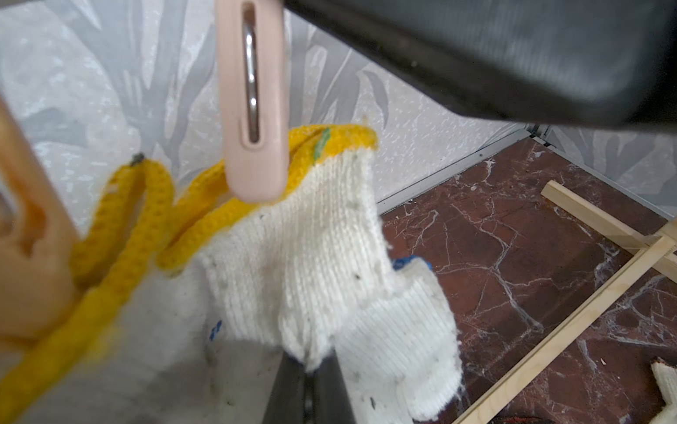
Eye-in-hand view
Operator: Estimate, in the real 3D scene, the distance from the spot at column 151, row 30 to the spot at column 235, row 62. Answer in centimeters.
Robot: Approx. 22.3 cm
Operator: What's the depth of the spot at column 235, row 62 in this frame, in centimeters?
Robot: Approx. 5.8 cm
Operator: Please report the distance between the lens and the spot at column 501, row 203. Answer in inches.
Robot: Approx. 19.5 in
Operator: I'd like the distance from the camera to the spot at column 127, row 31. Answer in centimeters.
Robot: Approx. 20.2 cm
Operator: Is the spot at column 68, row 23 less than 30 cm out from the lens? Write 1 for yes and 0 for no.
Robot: 1
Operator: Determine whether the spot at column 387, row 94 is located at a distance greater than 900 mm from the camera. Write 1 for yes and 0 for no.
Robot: 0
